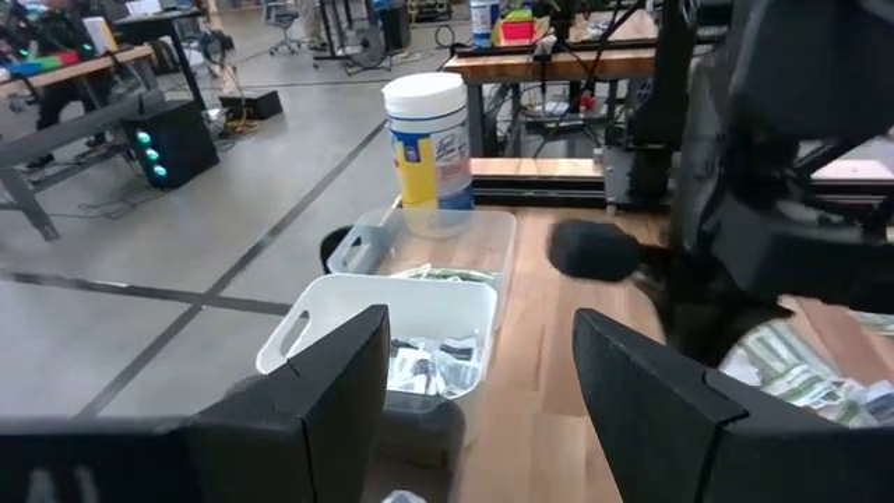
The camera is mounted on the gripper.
Q: How far to the side of the end effector does the white bin at (439, 309) lie (metres)? Use signs: + is right.
A: -0.022
Q: Suppose you drive the end effector forward by 0.17 m. Would you still come up short of the white bin at (439, 309)?
A: Yes.
